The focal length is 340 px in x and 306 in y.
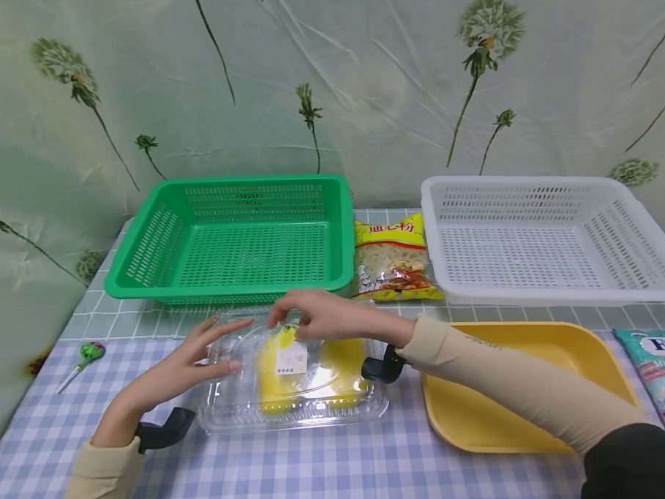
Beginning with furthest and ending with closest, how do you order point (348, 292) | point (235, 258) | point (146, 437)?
point (235, 258), point (348, 292), point (146, 437)

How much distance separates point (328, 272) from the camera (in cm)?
59.3

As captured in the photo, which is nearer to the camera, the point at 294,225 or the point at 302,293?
the point at 302,293

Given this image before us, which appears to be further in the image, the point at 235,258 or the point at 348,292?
the point at 235,258

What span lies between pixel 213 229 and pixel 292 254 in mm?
173

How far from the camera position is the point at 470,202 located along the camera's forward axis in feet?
2.062

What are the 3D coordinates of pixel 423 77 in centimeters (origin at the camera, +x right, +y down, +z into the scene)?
(14.1, -29.3, 51.9)

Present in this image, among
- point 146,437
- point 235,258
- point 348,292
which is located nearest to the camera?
point 146,437

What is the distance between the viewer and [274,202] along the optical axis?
2.453ft

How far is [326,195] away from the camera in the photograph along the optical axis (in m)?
0.632

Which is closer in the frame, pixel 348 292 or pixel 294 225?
pixel 348 292

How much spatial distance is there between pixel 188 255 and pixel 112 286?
159mm

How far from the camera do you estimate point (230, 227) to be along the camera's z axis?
68.3 cm

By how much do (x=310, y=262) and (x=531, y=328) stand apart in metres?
0.360

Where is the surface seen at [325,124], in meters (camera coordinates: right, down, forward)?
(-0.011, -0.230, 0.567)

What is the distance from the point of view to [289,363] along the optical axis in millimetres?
421

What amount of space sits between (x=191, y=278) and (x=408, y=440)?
0.437m

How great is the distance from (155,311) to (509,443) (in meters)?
0.546

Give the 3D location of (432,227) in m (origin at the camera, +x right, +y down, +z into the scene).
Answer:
(0.159, -0.038, 0.535)

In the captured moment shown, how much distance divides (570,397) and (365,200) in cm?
51.9

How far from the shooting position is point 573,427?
0.278 meters

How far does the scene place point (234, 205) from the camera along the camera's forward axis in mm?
740

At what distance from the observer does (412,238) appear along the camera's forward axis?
0.584m
